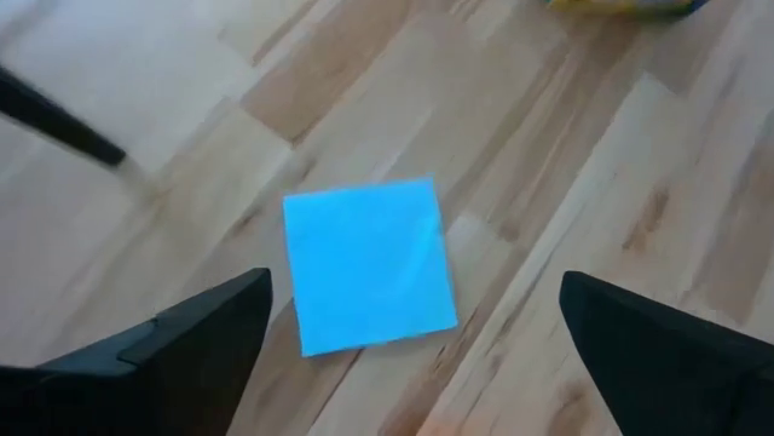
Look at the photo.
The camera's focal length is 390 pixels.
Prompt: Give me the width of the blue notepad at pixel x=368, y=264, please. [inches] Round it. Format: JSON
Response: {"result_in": 3}

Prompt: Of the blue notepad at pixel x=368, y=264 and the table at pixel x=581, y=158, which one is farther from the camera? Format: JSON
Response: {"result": "table"}

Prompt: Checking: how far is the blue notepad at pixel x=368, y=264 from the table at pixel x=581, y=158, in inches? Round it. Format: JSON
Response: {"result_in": 5}

